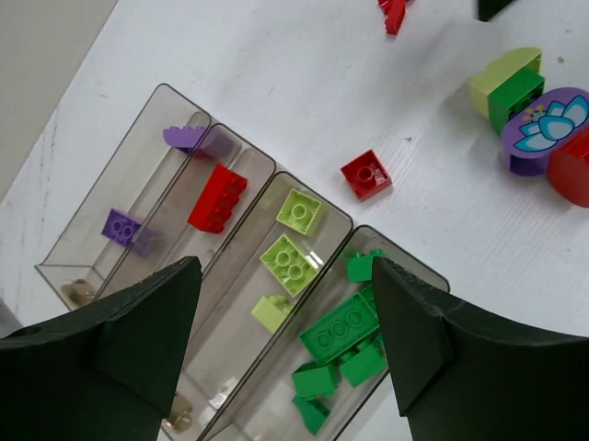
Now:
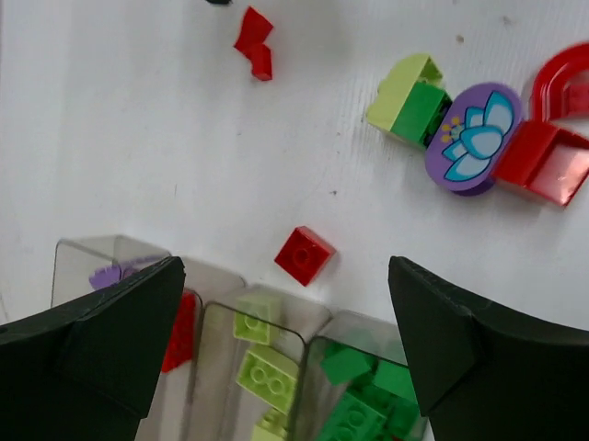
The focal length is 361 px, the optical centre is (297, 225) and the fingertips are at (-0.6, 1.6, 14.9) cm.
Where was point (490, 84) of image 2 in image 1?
[578, 90]
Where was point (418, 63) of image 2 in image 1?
[530, 55]
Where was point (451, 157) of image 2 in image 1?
[525, 132]
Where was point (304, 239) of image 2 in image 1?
[373, 161]
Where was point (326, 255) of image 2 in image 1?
[382, 184]
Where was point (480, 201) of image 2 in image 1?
[527, 184]
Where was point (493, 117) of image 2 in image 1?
[571, 113]
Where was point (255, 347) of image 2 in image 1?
[291, 235]
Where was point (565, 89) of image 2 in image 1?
out of view
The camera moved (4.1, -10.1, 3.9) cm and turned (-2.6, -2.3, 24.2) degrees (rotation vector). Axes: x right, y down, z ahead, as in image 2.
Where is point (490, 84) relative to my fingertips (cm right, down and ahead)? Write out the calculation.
Match in image 1: (578, 90)
Lens distortion: small
Without the rotation = (578, 90) rotated by (2.6, 2.3, -24.2) degrees = (520, -46)
Parallax in y = -46 − 84 = -130 px
Pixels from centre = -46 − 225 = -271 px
Depth = (focal length × move down − pixels from centre × move ahead) / parallax = (361 × (-10.1) − (-271) × 3.9) / (-130) = (-3646.1 − (-1056.9)) / (-130) = -2589.2 / (-130) = 19.9 cm
Right of the camera ≈ 10.8 cm
Down from the camera ≈ -7.9 cm
From the fingertips = (right, down, depth) − fingertips = (10.8, -7.9, 19.9) − (-0.6, 1.6, 14.9) = (11.4, -9.5, 5.0) cm
Between the fingers? no
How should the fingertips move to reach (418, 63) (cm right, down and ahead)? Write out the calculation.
Match in image 1: (530, 55)
Lens distortion: small
Without the rotation = (530, 55) rotated by (2.6, 2.3, -24.2) degrees = (458, -58)
Parallax in y = -58 − 63 = -121 px
Pixels from centre = -58 − 225 = -283 px
Depth = (focal length × move down − pixels from centre × move ahead) / parallax = (361 × (-10.1) − (-283) × 3.9) / (-121) = (-3646.1 − (-1103.7)) / (-121) = -2542.4 / (-121) = 21.0 cm
Right of the camera ≈ 7.2 cm
Down from the camera ≈ -9.6 cm
From the fingertips = (right, down, depth) − fingertips = (7.2, -9.6, 21.0) − (-0.6, 1.6, 14.9) = (7.8, -11.2, 6.1) cm
Between the fingers? no
